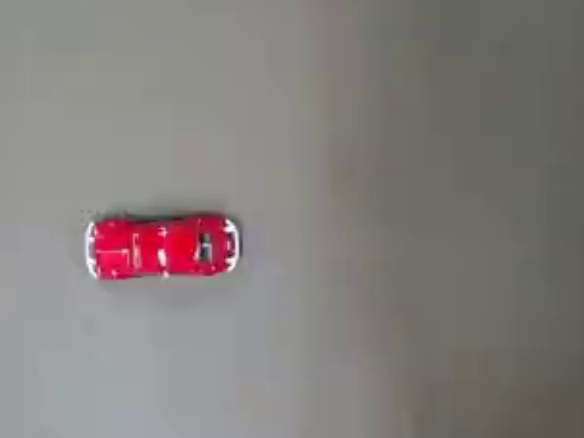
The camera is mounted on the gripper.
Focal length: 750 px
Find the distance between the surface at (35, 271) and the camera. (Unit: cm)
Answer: Approximately 58.5cm.
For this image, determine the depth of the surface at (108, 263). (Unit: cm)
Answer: I'd estimate 56.5cm.
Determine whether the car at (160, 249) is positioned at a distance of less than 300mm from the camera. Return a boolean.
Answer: false
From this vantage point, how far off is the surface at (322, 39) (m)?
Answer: Maybe 0.588m.
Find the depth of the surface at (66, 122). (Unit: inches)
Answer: Roughly 22.9in from the viewpoint.
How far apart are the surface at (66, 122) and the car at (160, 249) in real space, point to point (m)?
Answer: Just about 0.125m.
